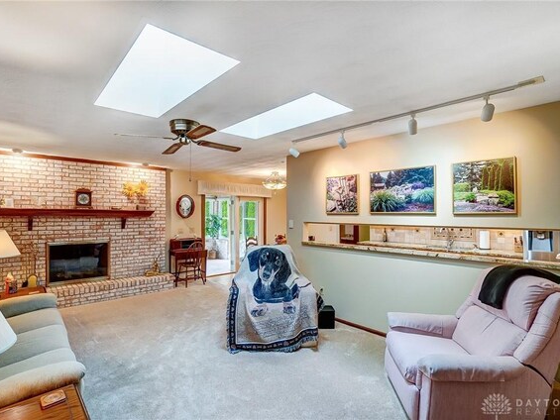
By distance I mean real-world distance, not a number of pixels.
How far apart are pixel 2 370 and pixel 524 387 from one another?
3271mm

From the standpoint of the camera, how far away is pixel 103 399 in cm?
224

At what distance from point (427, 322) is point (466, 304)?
0.38 metres

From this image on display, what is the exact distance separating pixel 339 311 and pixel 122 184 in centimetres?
443

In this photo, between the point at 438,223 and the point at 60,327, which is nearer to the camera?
the point at 60,327

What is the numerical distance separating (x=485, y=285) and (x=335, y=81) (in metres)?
1.98

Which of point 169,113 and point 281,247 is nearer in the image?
point 169,113

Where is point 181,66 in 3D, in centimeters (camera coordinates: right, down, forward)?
(-75, -109, 223)

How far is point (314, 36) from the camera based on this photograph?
1.53 meters

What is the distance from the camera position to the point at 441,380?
1.76 metres

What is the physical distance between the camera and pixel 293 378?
2.57 meters

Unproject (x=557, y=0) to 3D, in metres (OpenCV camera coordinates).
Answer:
(1.21, -0.91, 1.30)

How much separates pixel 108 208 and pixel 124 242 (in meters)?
0.69

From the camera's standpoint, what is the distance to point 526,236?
3.49 metres

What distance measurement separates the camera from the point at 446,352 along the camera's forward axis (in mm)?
2196

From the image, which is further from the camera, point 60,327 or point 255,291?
point 255,291

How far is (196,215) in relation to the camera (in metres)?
6.57

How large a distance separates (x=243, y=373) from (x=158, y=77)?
8.75 ft

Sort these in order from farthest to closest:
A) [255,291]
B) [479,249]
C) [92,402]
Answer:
[479,249], [255,291], [92,402]

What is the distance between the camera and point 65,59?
1.74 m

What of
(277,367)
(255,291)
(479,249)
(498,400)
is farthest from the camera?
(479,249)

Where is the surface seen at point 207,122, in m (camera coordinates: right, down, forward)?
(-0.73, -0.88, 2.93)

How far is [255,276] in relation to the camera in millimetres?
3429
